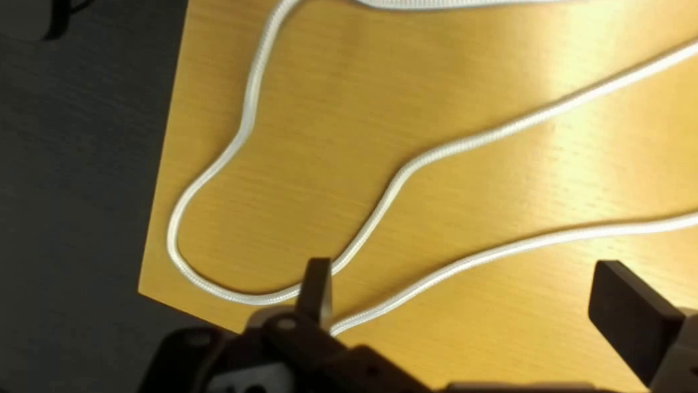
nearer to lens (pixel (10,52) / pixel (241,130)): Pixel (241,130)
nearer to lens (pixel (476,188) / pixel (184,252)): Pixel (476,188)
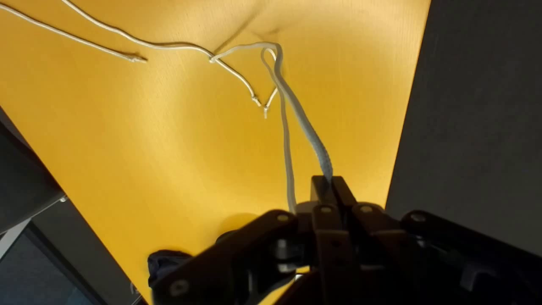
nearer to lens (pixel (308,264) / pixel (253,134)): Pixel (308,264)
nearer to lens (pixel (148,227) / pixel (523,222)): Pixel (148,227)
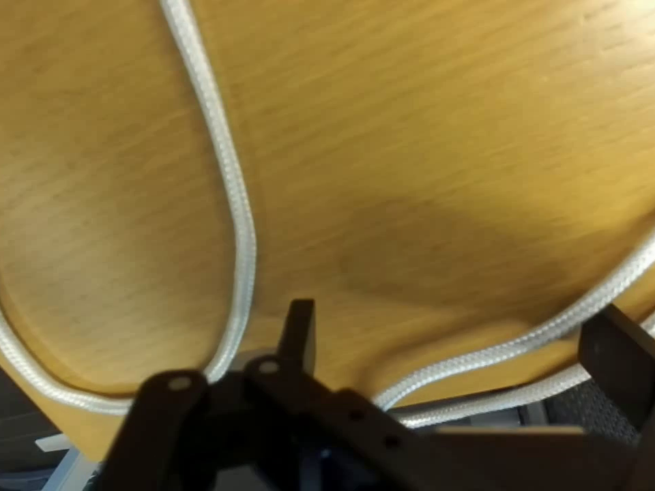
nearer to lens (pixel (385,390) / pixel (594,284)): Pixel (594,284)
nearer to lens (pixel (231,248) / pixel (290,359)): Pixel (290,359)
